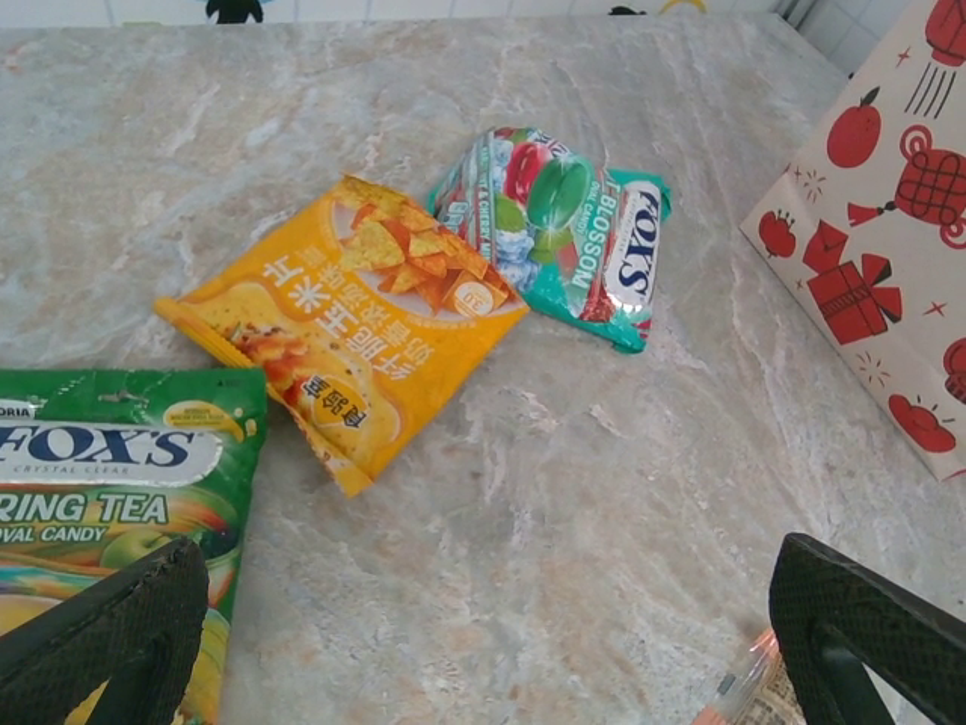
### If the image were flipped horizontally, which would be further left, the green packet at <106, 484> or the teal packet at <566, 234>?
A) the teal packet
B) the green packet
A

### Treated as a south-up map, would the green packet at <106, 484> lie to the south of the teal packet at <566, 234>?
A) no
B) yes
A

### If a printed copy of the photo were rotated by 180 degrees once, where would the green packet at <106, 484> be, left or right?
A) right
B) left
A

### If this image were a map with north pointing down, which of the teal packet at <566, 234> or the green packet at <106, 484> would lie further north?
A) the teal packet
B) the green packet
B

### Assuming identical actual sizes, which would cover fewer pixels: the teal packet at <566, 234> or the green packet at <106, 484>?
A) the green packet
B) the teal packet
B

